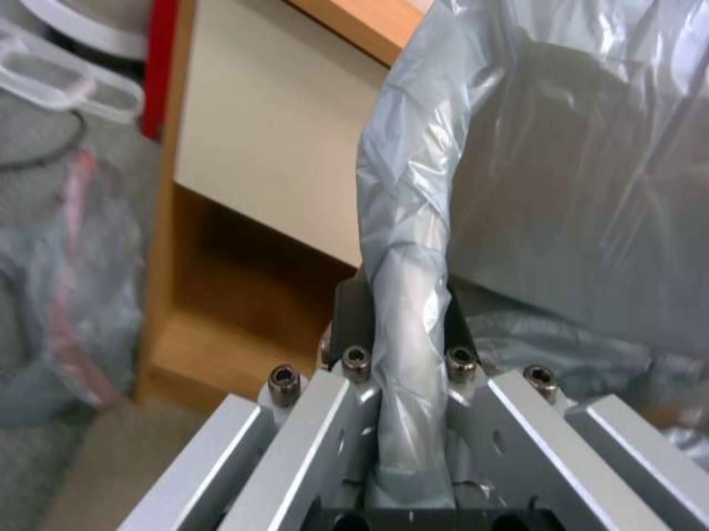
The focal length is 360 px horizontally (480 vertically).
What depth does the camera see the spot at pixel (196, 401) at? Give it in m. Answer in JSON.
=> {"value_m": 0.481}
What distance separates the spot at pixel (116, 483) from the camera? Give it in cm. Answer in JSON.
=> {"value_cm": 41.0}
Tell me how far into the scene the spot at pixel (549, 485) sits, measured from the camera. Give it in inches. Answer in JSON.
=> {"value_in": 2.7}
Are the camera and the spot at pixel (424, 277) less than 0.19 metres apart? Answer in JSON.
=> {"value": true}
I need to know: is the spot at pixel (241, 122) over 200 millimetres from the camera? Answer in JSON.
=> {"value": true}
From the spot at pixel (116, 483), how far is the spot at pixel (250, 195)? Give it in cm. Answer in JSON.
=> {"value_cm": 30.6}
